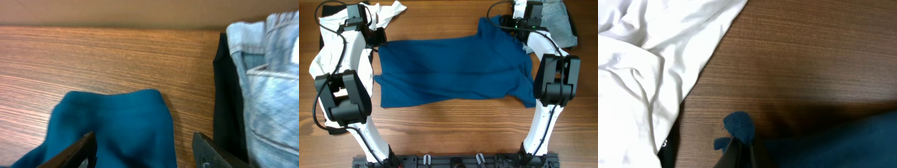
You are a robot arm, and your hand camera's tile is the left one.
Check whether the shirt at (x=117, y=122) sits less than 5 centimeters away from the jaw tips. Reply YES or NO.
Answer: NO
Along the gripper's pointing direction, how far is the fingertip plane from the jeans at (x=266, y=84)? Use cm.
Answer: 0.8
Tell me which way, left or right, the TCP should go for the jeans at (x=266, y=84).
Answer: right
